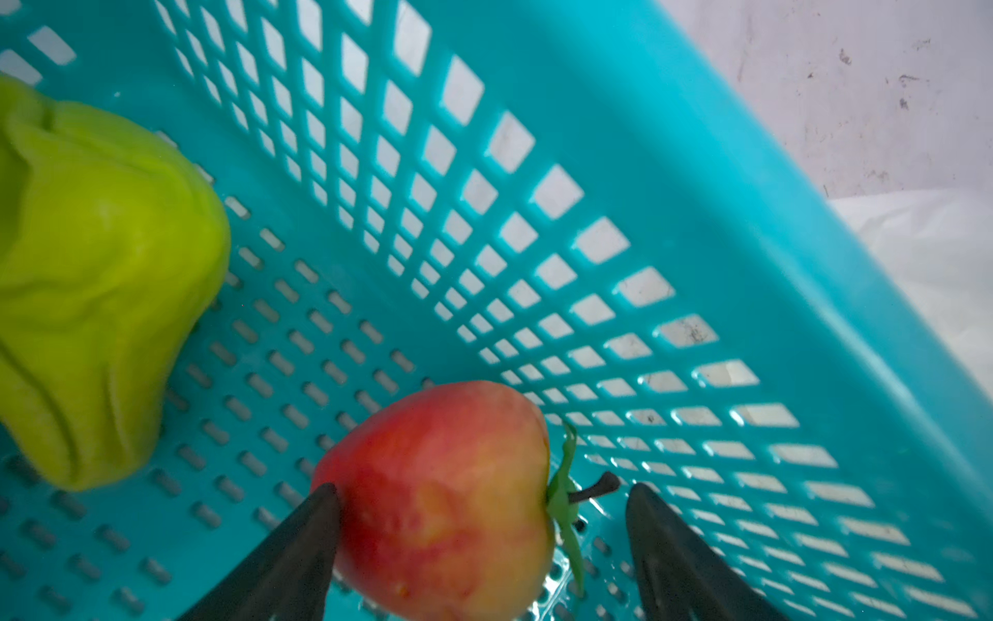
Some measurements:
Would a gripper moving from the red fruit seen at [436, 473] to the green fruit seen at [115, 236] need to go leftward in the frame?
yes

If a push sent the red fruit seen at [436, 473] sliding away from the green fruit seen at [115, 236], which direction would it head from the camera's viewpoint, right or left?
right

